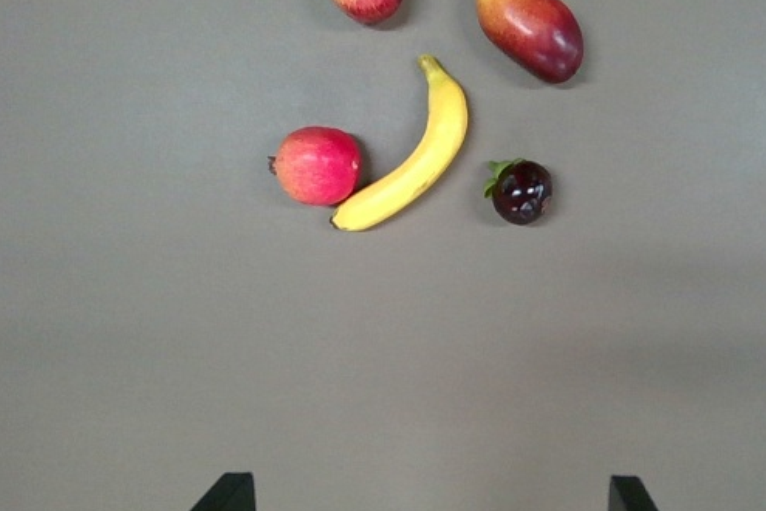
Prompt: In the camera image, the small dark fruit @ (520, 186) is absent from which side of the banana: left or right?
Response: left

Prompt: If I stand where the camera is, which way do I move my hand to go from the banana to the small dark fruit @ (520, 186), left or right?
Response: right

